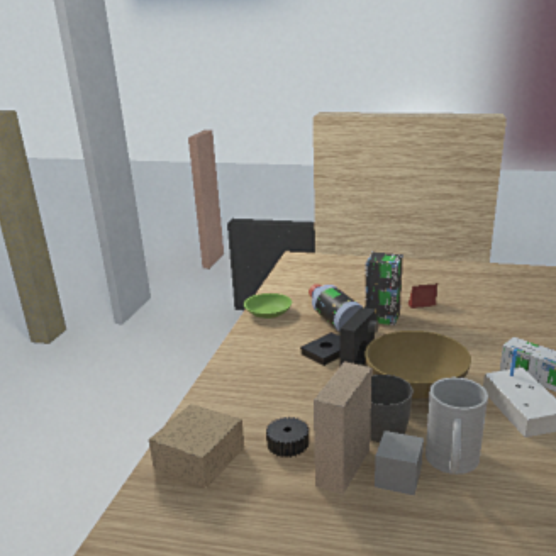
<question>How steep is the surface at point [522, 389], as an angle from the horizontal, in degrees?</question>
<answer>0</answer>
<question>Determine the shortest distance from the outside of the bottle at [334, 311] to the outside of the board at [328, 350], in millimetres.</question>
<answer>9</answer>
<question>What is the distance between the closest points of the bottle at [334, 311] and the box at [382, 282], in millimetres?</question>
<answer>15</answer>
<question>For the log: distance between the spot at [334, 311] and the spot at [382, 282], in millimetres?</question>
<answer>99</answer>
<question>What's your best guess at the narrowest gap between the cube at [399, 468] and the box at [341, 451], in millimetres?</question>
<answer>23</answer>
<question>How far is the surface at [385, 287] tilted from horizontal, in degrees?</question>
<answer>90</answer>
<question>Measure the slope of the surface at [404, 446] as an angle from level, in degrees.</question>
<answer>0</answer>
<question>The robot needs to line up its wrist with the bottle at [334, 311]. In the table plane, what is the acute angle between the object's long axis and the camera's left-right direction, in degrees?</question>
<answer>67</answer>
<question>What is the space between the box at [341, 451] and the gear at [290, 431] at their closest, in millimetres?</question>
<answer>39</answer>
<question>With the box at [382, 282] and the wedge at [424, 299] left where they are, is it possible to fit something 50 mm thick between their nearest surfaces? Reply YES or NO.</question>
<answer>NO</answer>
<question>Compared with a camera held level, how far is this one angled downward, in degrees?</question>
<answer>23</answer>
